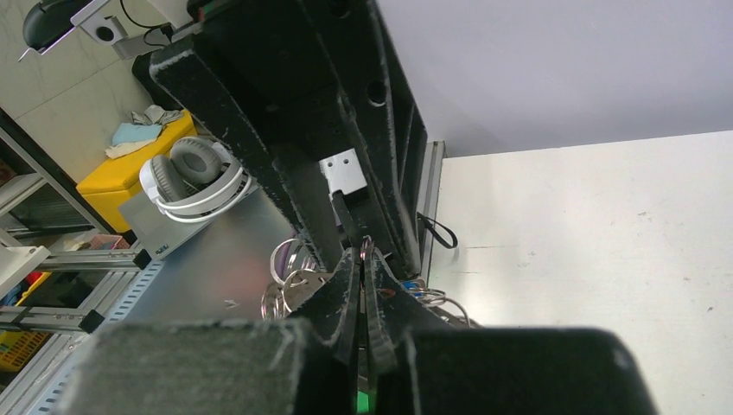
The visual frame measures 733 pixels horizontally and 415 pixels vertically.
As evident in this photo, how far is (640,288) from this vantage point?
37.8 cm

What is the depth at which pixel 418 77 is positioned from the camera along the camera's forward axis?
63.9 cm

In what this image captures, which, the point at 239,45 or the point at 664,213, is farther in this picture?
the point at 664,213

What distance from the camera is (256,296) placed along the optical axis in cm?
52.2

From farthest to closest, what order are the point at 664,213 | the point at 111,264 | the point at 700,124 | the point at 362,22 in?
the point at 111,264
the point at 700,124
the point at 664,213
the point at 362,22

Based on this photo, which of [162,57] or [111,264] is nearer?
[162,57]

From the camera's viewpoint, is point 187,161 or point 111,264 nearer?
point 111,264

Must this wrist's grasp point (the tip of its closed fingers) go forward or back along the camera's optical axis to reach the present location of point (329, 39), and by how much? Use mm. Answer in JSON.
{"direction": "back", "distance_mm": 27}

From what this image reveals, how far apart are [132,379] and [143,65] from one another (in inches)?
120.79

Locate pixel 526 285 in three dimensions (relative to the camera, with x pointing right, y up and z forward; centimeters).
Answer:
(17.9, -8.4, 41.7)

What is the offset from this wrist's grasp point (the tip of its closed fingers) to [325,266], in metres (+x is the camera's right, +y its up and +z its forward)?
(-0.019, -0.009, 0.032)

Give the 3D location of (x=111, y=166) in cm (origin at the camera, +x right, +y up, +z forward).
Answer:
(-157.0, 27.1, 226.5)

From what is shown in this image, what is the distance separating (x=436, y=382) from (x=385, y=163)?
0.12m

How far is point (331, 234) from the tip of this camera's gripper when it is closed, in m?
0.04

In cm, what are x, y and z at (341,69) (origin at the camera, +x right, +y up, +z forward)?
(-0.9, 4.9, 12.9)

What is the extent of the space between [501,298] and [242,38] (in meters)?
0.38

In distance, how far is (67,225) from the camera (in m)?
2.44

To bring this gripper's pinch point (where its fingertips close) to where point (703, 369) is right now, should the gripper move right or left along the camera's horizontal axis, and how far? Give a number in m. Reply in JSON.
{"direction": "right", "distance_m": 0.284}

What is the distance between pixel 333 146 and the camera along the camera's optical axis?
170 millimetres

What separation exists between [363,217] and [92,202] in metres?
2.44

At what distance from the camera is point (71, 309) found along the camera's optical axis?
0.58 m

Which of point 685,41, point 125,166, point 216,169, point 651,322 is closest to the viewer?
point 651,322

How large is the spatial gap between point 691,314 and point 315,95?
1.333ft

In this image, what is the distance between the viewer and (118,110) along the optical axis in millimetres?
2449

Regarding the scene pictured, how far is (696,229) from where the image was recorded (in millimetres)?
410

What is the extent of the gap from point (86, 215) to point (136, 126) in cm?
64.1

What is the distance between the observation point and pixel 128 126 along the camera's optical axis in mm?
2447
